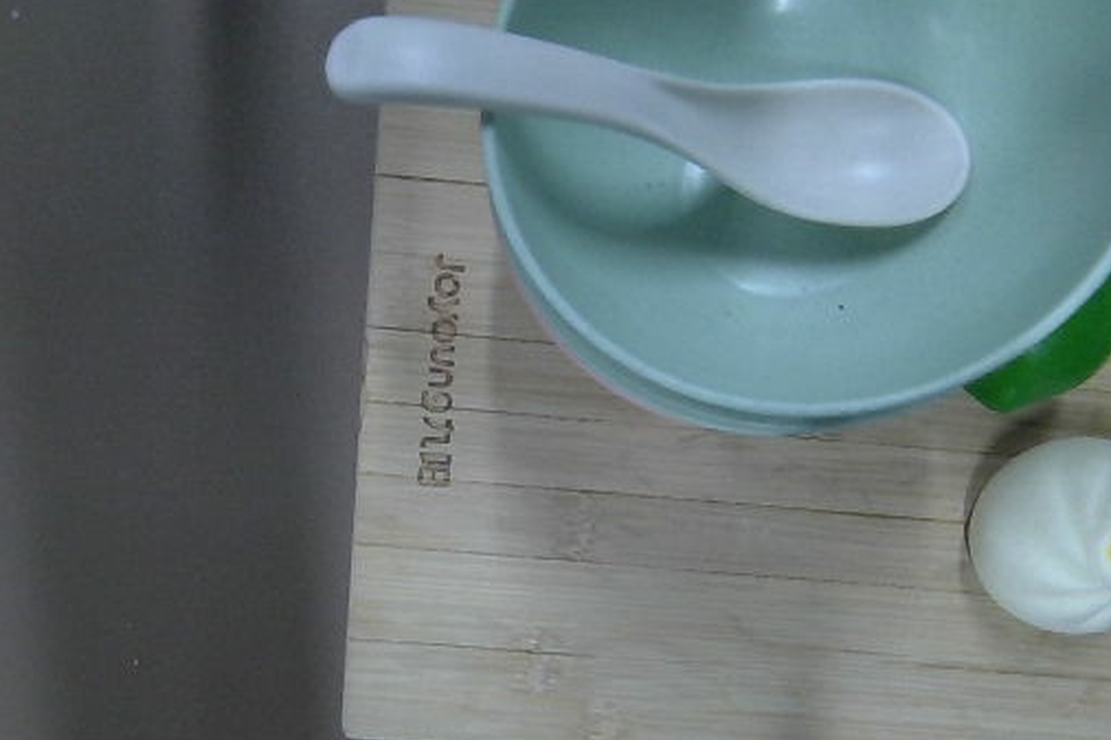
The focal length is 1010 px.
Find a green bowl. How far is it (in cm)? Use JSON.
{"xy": [736, 317], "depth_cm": 25.2}
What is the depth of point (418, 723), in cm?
32.6
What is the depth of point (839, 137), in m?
0.24
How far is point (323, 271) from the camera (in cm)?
31.7
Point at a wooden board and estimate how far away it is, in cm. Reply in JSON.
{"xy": [629, 582], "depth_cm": 32.2}
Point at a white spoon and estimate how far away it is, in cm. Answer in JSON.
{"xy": [828, 152], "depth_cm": 24.2}
